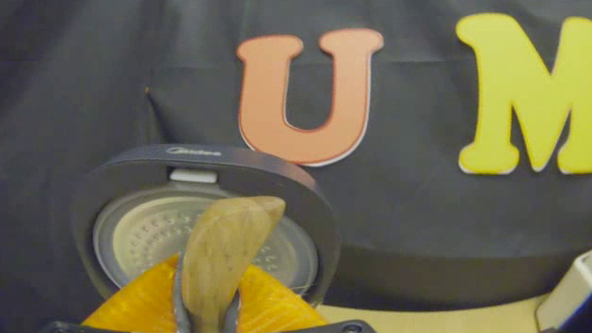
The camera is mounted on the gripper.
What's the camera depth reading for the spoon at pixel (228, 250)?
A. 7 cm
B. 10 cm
B. 10 cm
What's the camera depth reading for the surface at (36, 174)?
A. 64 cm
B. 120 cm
A. 64 cm
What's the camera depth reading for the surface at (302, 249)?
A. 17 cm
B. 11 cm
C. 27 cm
A. 17 cm
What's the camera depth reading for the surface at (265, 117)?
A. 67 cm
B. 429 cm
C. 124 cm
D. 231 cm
A. 67 cm
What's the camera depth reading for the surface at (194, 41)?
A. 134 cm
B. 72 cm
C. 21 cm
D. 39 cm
B. 72 cm
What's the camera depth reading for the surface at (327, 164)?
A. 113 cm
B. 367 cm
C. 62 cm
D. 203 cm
C. 62 cm
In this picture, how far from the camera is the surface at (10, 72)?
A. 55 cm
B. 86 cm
A. 55 cm
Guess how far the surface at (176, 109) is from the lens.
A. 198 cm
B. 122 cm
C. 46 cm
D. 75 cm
D. 75 cm
